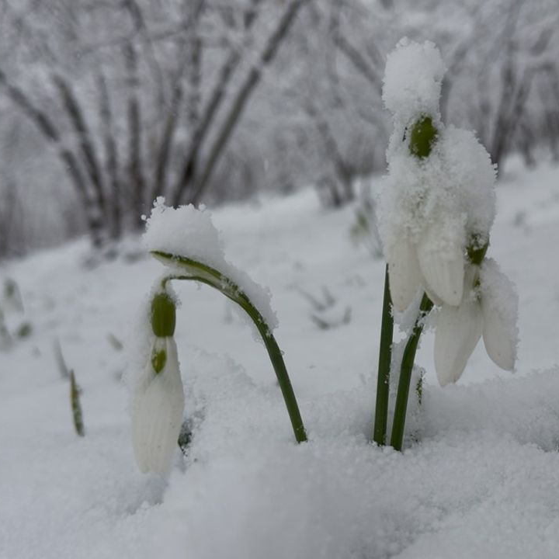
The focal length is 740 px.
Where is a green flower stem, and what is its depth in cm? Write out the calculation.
Location: (257, 321)
Edges: (157, 251), (307, 439)
Span in the image = sqrt((307 - 157)^2 + (439 - 251)^2) = 241 px
Physical span: about 4.3 cm
Distance = focal length * physical span / span in the image = 740 * 4.3 / 241 = 13.2 cm
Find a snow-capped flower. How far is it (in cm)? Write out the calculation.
Location: (440, 218)
Edges: (404, 39), (461, 373)
Span in the image = sqrt((461 - 404)^2 + (373 - 39)^2) = 339 px
Physical span: about 5.6 cm
Distance = focal length * physical span / span in the image = 740 * 5.6 / 339 = 12.2 cm
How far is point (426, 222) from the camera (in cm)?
12.0
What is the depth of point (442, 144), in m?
0.123
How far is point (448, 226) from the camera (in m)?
0.118
